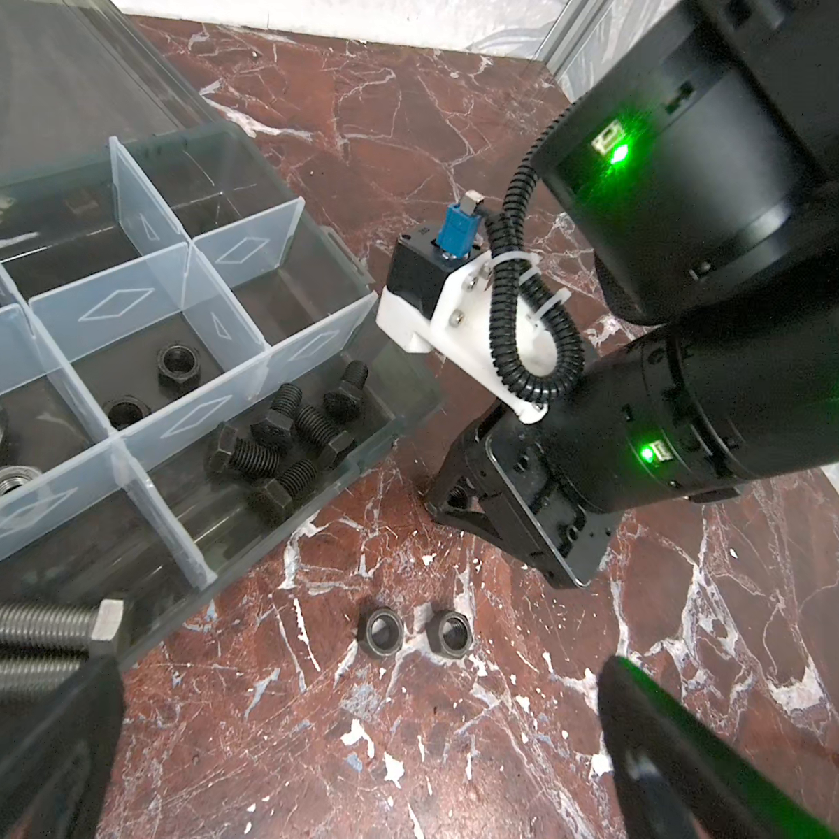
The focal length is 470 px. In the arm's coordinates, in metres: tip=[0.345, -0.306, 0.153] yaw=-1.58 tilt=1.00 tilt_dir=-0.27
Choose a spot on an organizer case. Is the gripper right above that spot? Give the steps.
Organizer case: pixel (387, 428)
Spot straight below the gripper: (241, 688)
Error right in the picture ~ 0.050 m
Error up in the picture ~ 0.105 m
Picture right, in the arm's axes = (cos(yaw), sin(yaw)) = (cos(-1.58), sin(-1.58)) = (-0.009, -1.000)
Picture up, in the arm's axes = (-sin(yaw), cos(yaw)) = (1.000, -0.009)
Move = error right * picture right + error up * picture up = 0.050 * (-0.009, -1.000) + 0.105 * (1.000, -0.009) = (0.105, -0.051) m
New position = tip + move = (0.345, -0.306) + (0.105, -0.051) = (0.450, -0.357) m
Distance to move = sqrt(0.105**2 + (-0.051)**2) = 0.117 m
Lined up (within 0.02 m)? 0.117 >= 0.02, so no
